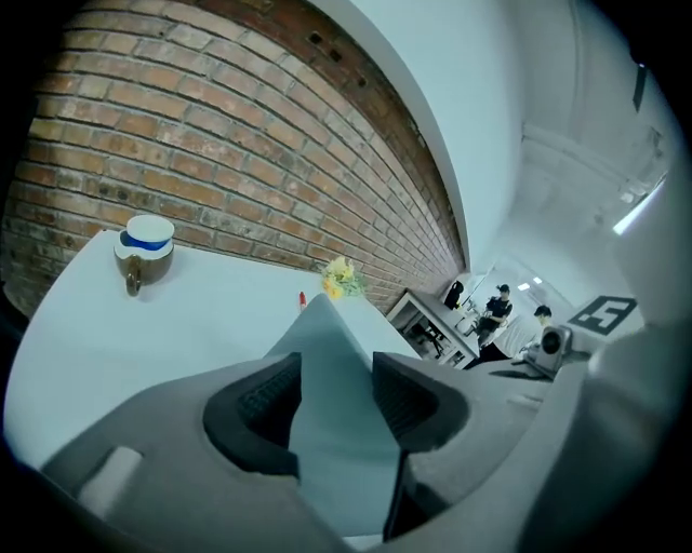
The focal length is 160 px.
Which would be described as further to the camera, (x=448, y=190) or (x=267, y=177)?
(x=448, y=190)

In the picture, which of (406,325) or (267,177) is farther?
(406,325)

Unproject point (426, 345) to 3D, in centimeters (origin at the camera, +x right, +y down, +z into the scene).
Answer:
(144.8, 123.4, 249.2)

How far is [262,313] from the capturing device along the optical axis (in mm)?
287

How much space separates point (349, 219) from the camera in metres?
0.641

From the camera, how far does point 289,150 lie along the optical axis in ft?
1.249

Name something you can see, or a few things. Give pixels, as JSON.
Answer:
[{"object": "notebook", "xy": [336, 433]}]

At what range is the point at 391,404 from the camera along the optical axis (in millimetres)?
89

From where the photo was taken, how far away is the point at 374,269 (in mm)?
954

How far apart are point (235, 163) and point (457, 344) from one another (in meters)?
1.618

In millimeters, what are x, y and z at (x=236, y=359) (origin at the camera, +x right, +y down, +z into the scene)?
(-146, 119, 188)

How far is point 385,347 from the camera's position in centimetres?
41.7

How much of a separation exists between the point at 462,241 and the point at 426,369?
1803mm

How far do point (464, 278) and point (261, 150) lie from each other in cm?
316.8

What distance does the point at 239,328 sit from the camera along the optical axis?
0.230 metres

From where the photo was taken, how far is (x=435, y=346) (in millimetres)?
2504

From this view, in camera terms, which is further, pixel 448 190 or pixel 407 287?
pixel 407 287

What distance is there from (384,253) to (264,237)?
64.5 cm
